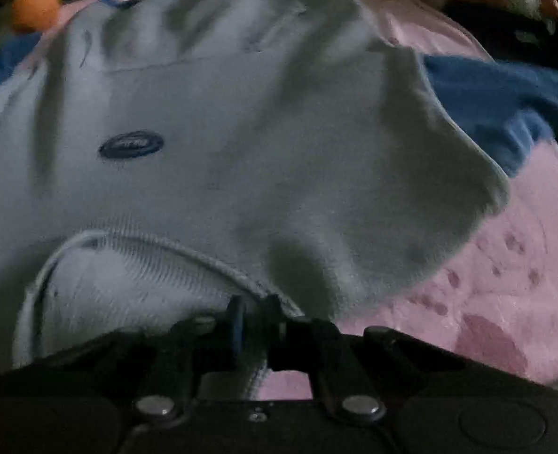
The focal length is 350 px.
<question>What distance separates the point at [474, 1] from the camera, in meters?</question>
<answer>Approximately 0.327 meters</answer>
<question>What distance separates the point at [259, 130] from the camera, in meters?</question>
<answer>Approximately 0.221 meters</answer>
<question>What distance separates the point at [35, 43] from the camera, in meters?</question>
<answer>Approximately 0.396 meters</answer>
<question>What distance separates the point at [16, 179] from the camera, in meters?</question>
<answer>Approximately 0.220 meters</answer>
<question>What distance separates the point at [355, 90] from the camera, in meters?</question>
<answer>Approximately 0.231 meters</answer>
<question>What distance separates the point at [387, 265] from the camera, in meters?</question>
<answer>Approximately 0.154 meters</answer>
